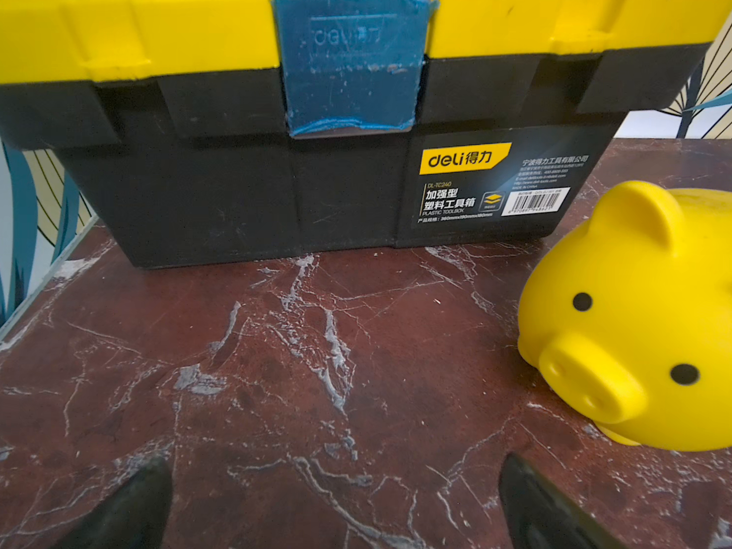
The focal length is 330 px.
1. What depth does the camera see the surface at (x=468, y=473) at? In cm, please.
17cm
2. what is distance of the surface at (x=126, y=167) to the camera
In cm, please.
17cm
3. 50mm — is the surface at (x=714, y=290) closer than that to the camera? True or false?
false
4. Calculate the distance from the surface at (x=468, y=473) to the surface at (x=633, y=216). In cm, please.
13cm
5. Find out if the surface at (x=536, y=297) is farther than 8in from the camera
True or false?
false
